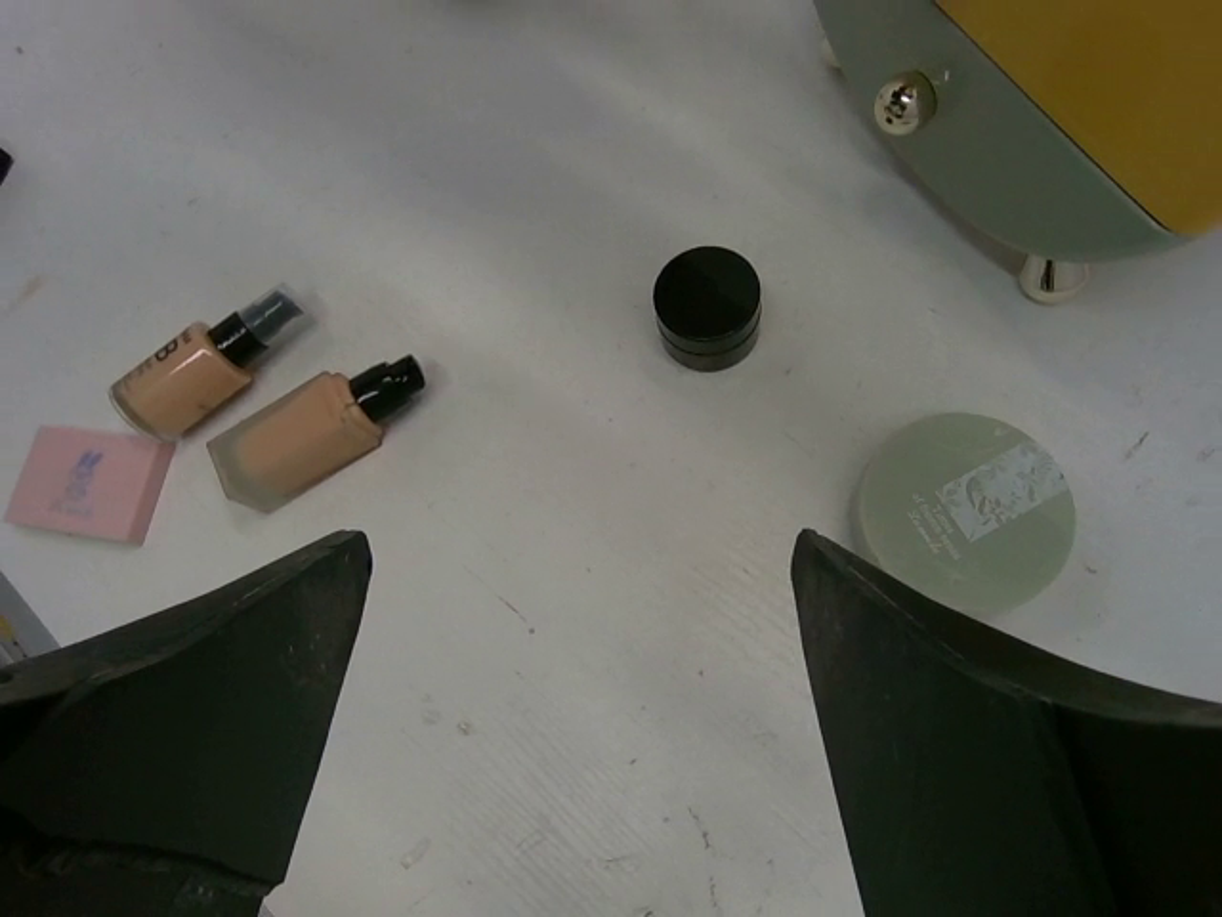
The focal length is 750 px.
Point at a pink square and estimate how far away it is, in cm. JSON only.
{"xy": [86, 482], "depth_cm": 36.4}
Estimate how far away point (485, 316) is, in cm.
36.4
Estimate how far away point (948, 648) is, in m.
0.089
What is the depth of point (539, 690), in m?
0.309
